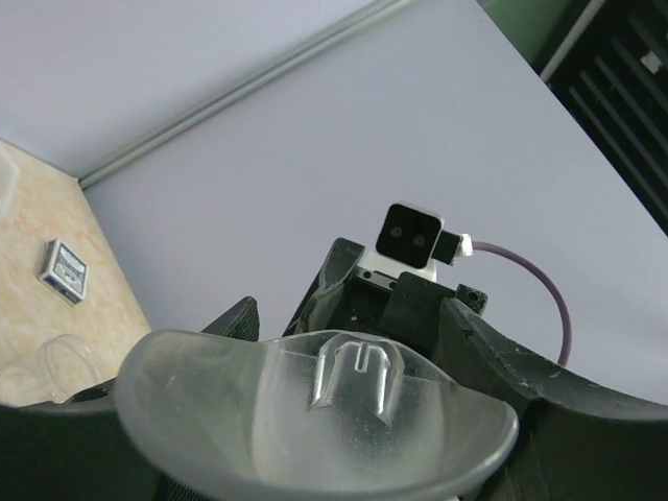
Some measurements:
- Tell me how far into the scene the surface at (77, 219) sits, measured from the camera. Answer in cm. No need to be exact. Answer in JSON.
- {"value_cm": 82}
- Can you tell how far the surface at (20, 159) is from the camera? Answer in cm. No need to be exact. Answer in JSON.
- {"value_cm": 75}
- What's the distance to the surface at (575, 125) from the camera position? Answer in cm. No need to be exact. Answer in JSON.
- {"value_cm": 89}
- Between the surface at (379, 45) and the surface at (408, 337), which is nearer the lens? Answer in JSON.
- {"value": "surface at (408, 337)"}
- Give the depth of the surface at (521, 180) relative to the camera. Answer in cm. No need to be exact. Answer in JSON.
- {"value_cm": 88}
- How far back from the lens is the surface at (62, 142)? Answer in cm. No need to be exact. Answer in JSON.
- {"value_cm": 84}
- need distance the surface at (521, 180) to the surface at (77, 219)
Answer in cm. No need to be exact. Answer in JSON.
- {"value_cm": 84}
- How far from the surface at (62, 142) is the surface at (408, 337)? Answer in cm. No need to be exact. Answer in JSON.
- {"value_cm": 82}
